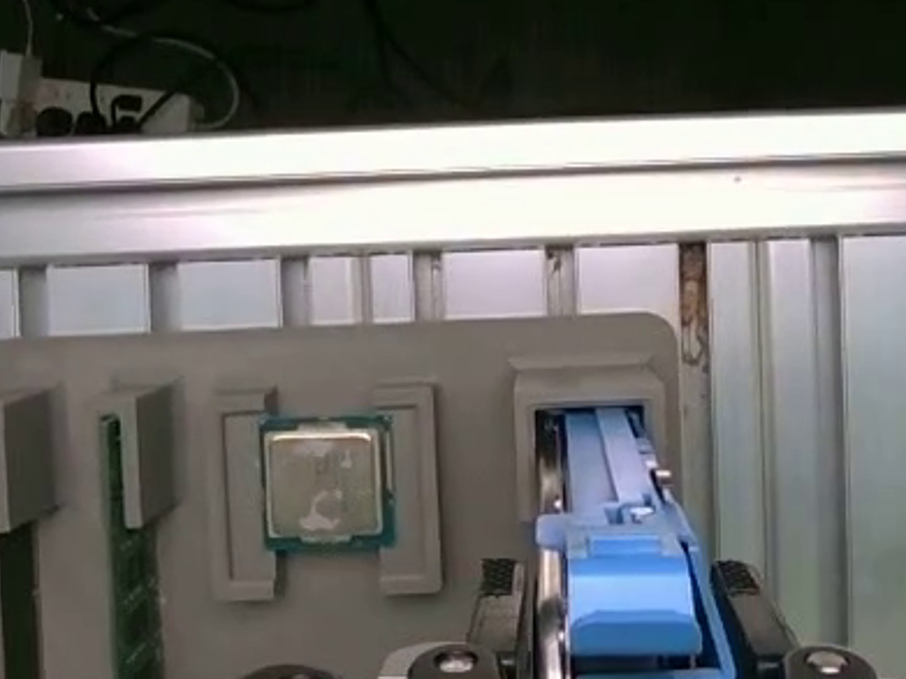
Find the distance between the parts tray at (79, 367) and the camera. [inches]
about 10.4 inches
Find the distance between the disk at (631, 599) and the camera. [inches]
about 5.0 inches
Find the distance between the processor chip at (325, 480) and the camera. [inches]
about 10.0 inches
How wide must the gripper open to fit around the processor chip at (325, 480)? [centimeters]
about 3.6 centimeters
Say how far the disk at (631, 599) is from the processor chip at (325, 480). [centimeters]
about 15.0 centimeters
